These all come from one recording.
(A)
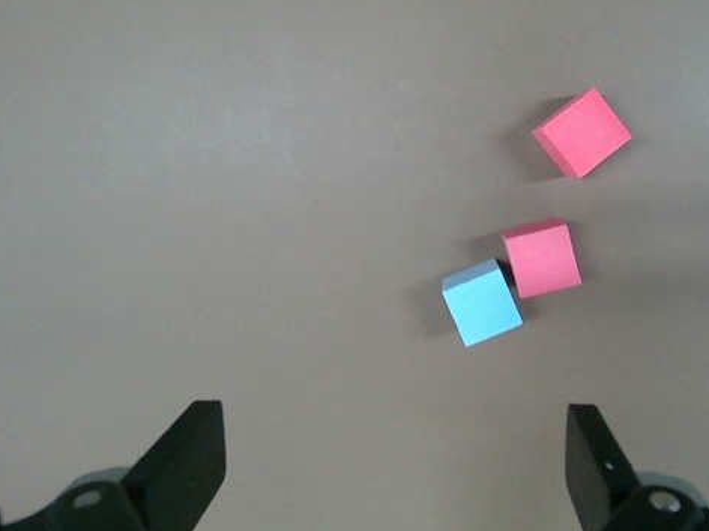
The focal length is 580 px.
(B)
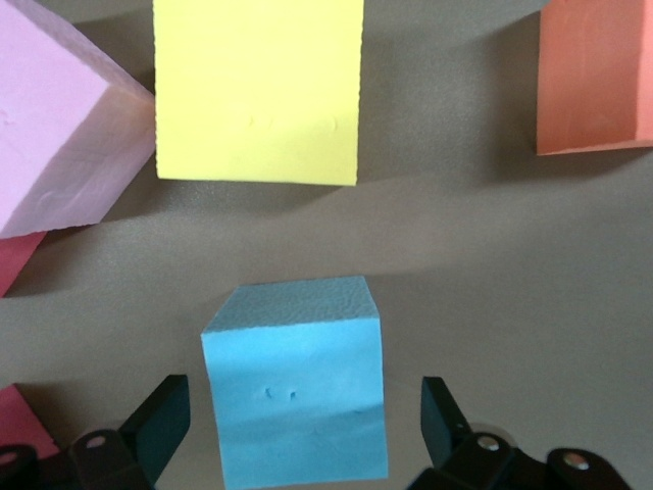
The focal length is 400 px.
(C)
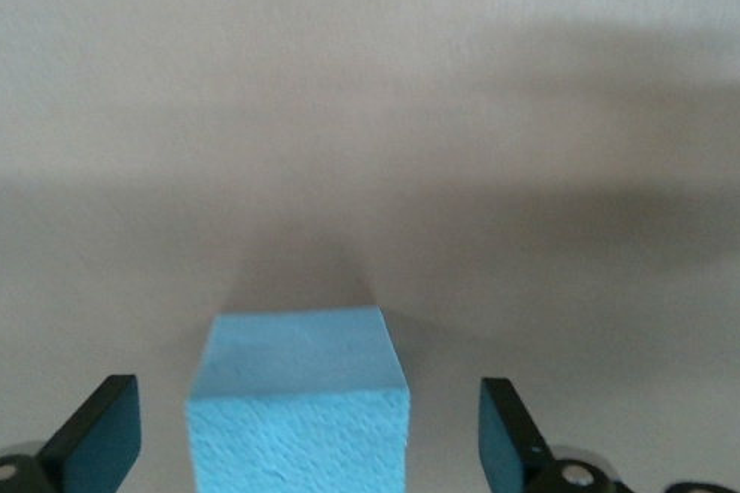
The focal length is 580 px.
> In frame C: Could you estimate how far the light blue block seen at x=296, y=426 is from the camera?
Approximately 14.7 centimetres
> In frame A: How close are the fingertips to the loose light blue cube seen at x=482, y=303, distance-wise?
Approximately 39.8 centimetres
